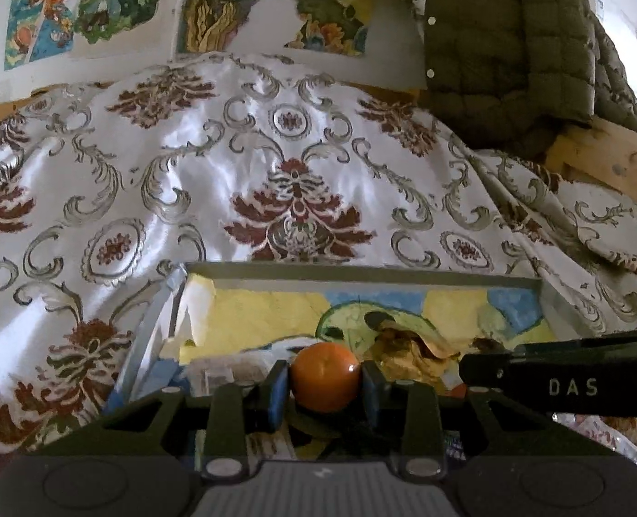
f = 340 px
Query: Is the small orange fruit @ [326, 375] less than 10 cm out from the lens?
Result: No
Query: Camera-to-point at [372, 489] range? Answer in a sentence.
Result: The point at [372, 489] sits 5.0 cm from the camera.
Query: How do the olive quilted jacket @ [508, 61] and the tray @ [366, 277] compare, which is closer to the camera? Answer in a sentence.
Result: Comparing the olive quilted jacket @ [508, 61] and the tray @ [366, 277], the smaller distance from the camera belongs to the tray.
